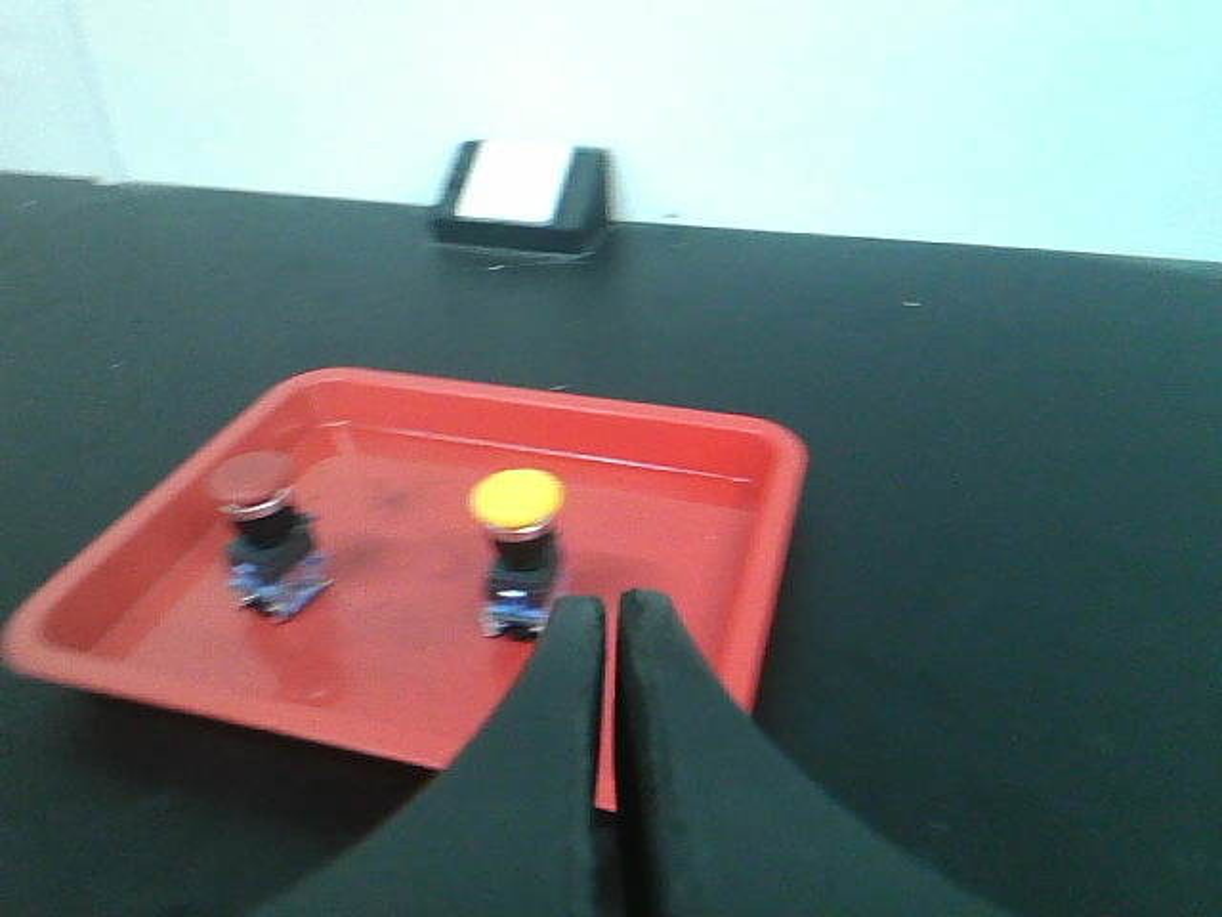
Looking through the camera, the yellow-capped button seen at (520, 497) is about 41.6 centimeters away.
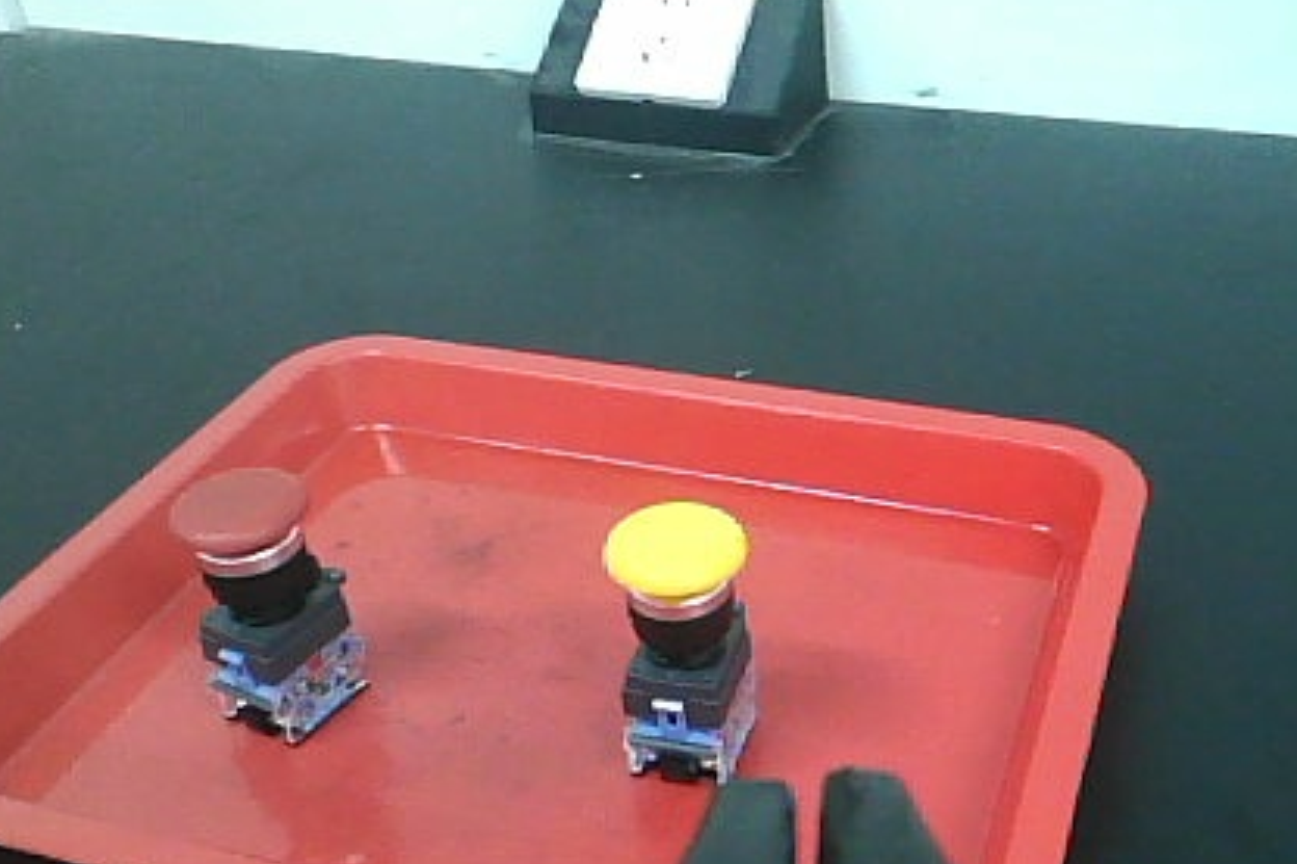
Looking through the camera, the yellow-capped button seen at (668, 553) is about 41.2 centimeters away.
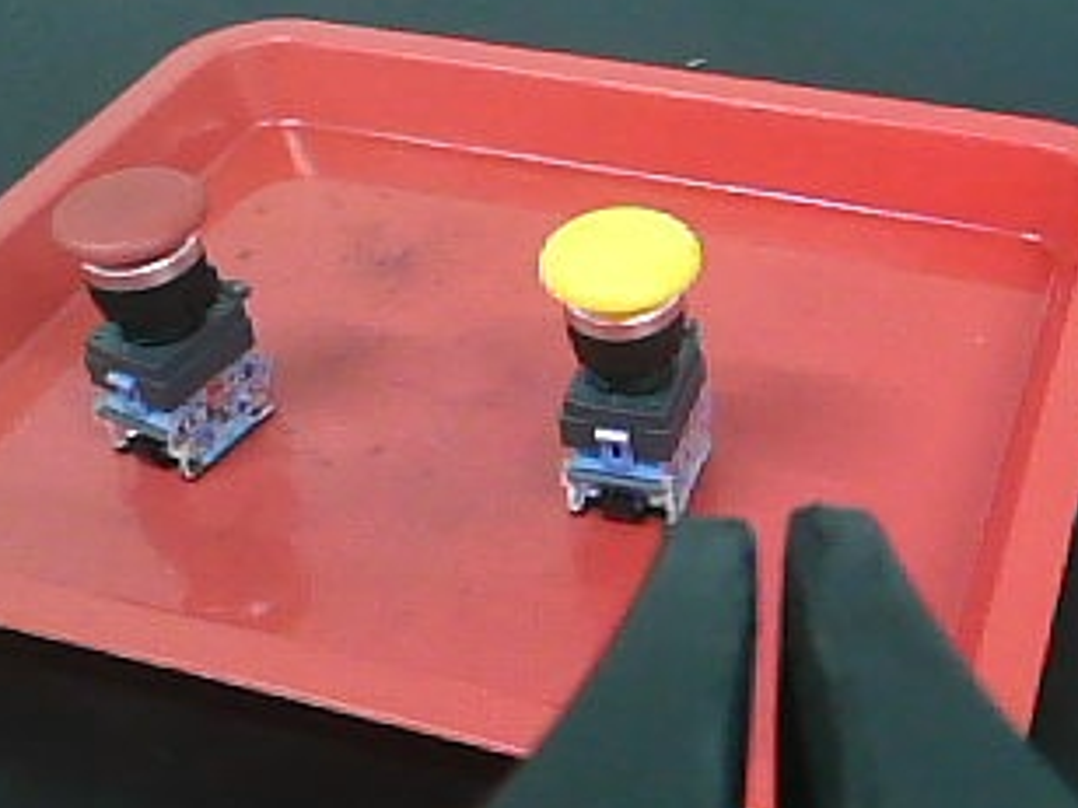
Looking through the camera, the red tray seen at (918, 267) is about 53.2 centimeters away.
